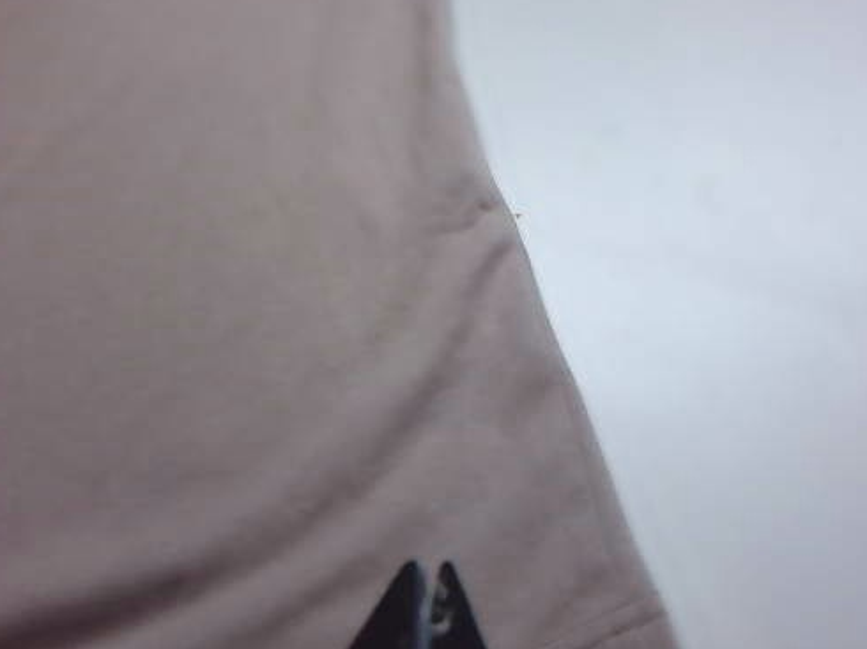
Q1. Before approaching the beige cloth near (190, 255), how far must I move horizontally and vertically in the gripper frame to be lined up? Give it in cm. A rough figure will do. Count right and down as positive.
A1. [-12, 8]

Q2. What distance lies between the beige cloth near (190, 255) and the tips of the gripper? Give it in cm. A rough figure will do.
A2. 25

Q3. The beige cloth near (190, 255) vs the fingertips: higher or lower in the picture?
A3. higher

